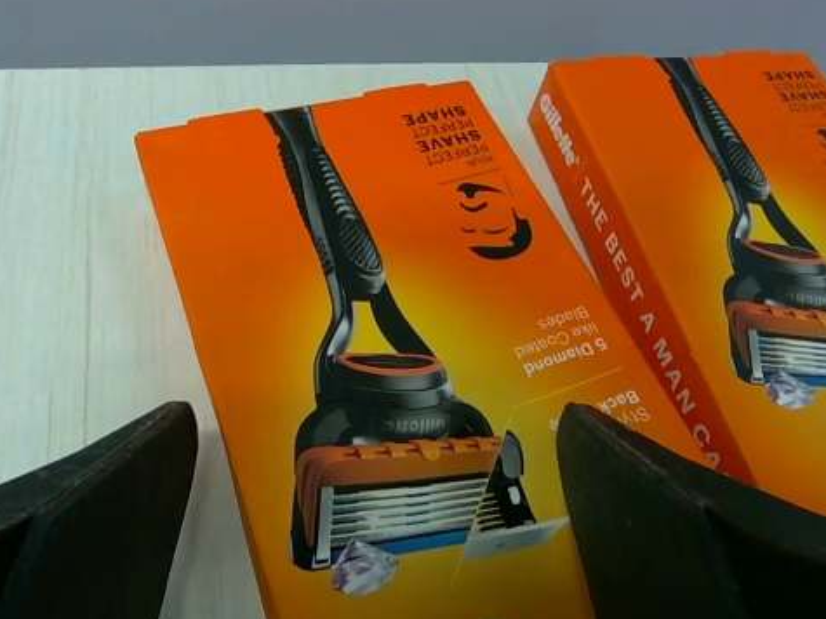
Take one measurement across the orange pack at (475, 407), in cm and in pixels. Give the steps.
Physical size: about 9.4 cm
Edge pixels: (233, 475), (642, 362)
Apparent size = sqrt((642 - 233)^2 + (475 - 362)^2) = 424 px
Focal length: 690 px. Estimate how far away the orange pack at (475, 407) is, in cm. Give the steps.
Depth = focal length * physical size / apparent size = 690 * 9.4 / 424 = 15.3 cm
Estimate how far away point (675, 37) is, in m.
0.306
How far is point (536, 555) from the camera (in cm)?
13.2
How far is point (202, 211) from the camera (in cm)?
16.2
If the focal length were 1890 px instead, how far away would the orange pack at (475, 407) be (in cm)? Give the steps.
Depth = focal length * physical size / apparent size = 1890 * 9.4 / 424 = 41.9 cm
